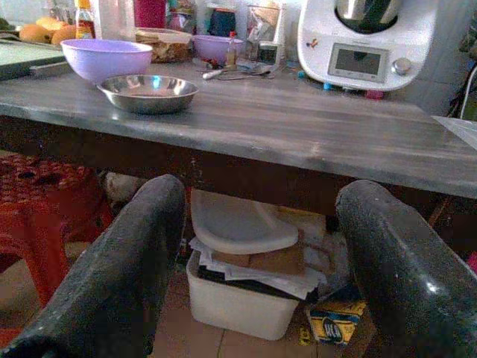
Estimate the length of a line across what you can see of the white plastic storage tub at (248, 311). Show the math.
Real size: about 31.7 cm
Opposite edges: (188, 281), (286, 330)
Apparent size = sqrt((286 - 188)^2 + (330 - 281)^2) = 110 px
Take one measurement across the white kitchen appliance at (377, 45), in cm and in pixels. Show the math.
Real size: about 29.2 cm
Opposite edges: (297, 45), (430, 45)
Apparent size = 430 - 297 = 133 px
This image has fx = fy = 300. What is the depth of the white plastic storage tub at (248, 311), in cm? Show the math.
Depth = focal length * real size / apparent size = 300 * 31.7 / 110 = 86.5 cm
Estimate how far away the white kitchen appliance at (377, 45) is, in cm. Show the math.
Depth = focal length * real size / apparent size = 300 * 29.2 / 133 = 65.9 cm
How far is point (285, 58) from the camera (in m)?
0.932
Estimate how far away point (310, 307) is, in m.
0.832
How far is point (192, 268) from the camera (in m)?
0.839
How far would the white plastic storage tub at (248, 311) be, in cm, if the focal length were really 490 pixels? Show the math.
Depth = focal length * real size / apparent size = 490 * 31.7 / 110 = 141.2 cm
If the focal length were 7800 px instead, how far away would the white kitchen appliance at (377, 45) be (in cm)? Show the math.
Depth = focal length * real size / apparent size = 7800 * 29.2 / 133 = 1712.5 cm
